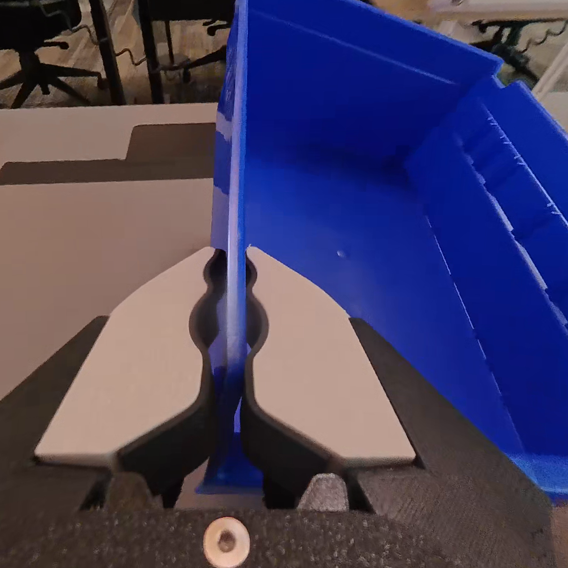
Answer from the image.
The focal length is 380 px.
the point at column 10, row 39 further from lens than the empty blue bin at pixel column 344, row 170 yep
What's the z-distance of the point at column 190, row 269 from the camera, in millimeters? approx. 109 mm
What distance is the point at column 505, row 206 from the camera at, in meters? approx. 0.277 m
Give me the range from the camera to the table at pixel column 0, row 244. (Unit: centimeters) approx. 33.3 cm
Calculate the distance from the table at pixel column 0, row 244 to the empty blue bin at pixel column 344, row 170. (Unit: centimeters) approx. 32.8 cm
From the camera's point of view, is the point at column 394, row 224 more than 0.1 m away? yep
